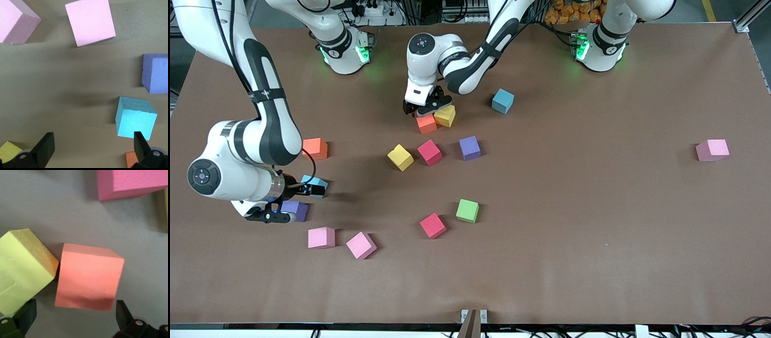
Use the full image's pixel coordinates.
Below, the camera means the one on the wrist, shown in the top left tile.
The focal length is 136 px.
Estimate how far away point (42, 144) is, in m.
0.121
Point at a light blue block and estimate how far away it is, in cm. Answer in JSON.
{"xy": [136, 120], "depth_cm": 24.2}
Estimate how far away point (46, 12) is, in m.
0.245
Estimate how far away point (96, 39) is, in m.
0.200
